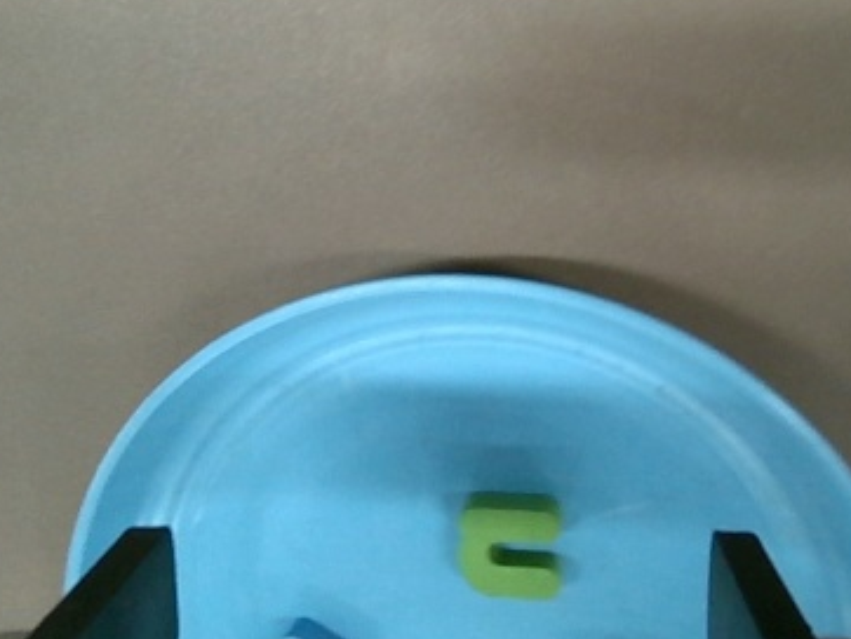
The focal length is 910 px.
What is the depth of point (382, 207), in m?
0.21
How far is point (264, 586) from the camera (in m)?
0.23
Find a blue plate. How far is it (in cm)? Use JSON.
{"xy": [311, 456], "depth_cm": 22.2}
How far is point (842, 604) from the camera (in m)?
0.20
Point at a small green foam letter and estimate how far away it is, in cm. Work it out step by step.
Position in the image: (499, 522)
Edges: (510, 494), (510, 595)
Size in pixels = 595 - 494 = 101 px
Physical size: about 2.4 cm
Distance from the camera = focal length * physical size / size in pixels = 910 * 2.4 / 101 = 21.6 cm
